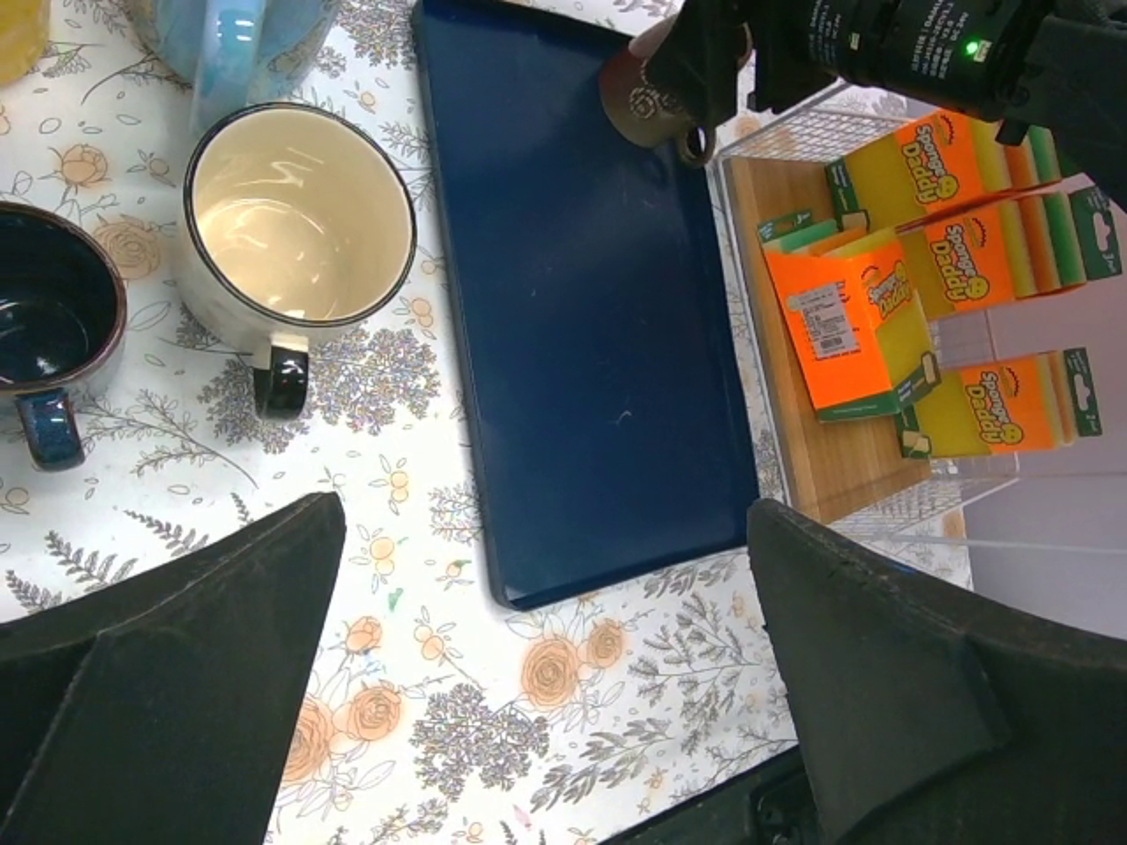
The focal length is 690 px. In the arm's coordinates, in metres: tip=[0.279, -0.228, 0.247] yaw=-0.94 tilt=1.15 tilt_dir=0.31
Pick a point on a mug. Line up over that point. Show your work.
Mug: at (60, 286)
Spot straight below the gripper: (280, 531)
Offset right in the picture: about -0.098 m
Offset up in the picture: about 0.094 m
Picture right, in the arm's axes = (cos(yaw), sin(yaw)) = (cos(-0.94), sin(-0.94)) = (0.590, -0.808)
Picture up, in the arm's axes = (-sin(yaw), cos(yaw)) = (0.808, 0.590)
Move = offset right * picture right + offset up * picture up = -0.098 * (0.590, -0.808) + 0.094 * (0.808, 0.590) = (0.018, 0.135) m
Goal = tip + move = (0.279, -0.228) + (0.018, 0.135) = (0.297, -0.093) m
Length of the move = sqrt(0.018^2 + 0.135^2) = 0.136 m
Lined up before the move (within 0.02 m)? 0.136 >= 0.02, so no
